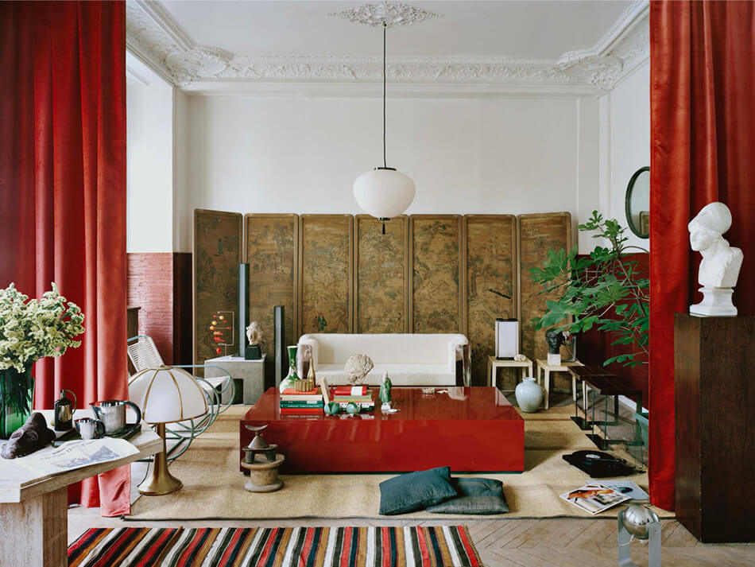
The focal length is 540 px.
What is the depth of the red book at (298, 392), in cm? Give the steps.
Edge pixels: (280, 393), (320, 392)
Physical size ≈ 31.4 cm
Size in pixels = sqrt((320 - 280)^2 + (393 - 392)^2) = 40 px
Distance = focal length * physical size / size in pixels = 540 * 31.4 / 40 = 423.9 cm
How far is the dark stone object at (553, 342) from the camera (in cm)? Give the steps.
Edge pixels: (555, 327), (555, 354)
Physical size ≈ 29.7 cm
Size in pixels = 354 - 327 = 27 px
Distance = focal length * physical size / size in pixels = 540 * 29.7 / 27 = 594.0 cm
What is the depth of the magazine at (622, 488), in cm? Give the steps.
Edge pixels: (603, 480), (647, 500)
Physical size ≈ 33.1 cm
Size in pixels = sqrt((647 - 603)^2 + (500 - 480)^2) = 48 px
Distance = focal length * physical size / size in pixels = 540 * 33.1 / 48 = 372.4 cm
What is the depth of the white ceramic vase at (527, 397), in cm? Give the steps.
Edge pixels: (529, 377), (529, 413)
Physical size ≈ 37.1 cm
Size in pixels = 413 - 377 = 36 px
Distance = focal length * physical size / size in pixels = 540 * 37.1 / 36 = 556.5 cm
